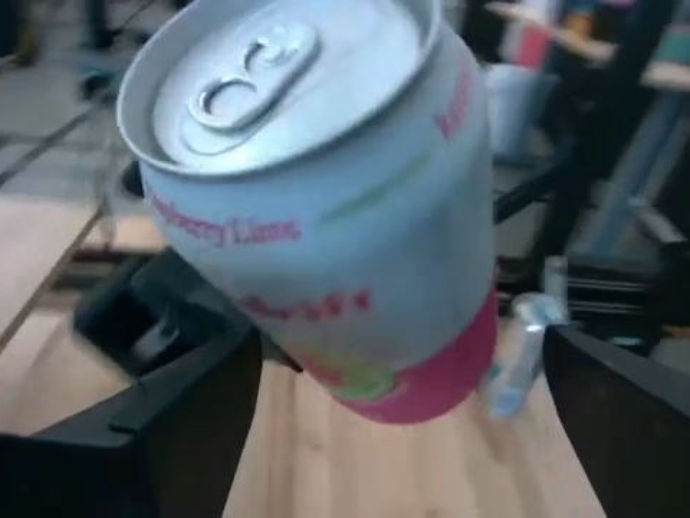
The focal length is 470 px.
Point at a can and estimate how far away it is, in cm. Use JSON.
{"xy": [305, 124], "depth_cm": 6.6}
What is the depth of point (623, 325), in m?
0.67
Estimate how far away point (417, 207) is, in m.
0.07
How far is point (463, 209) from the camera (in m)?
0.08
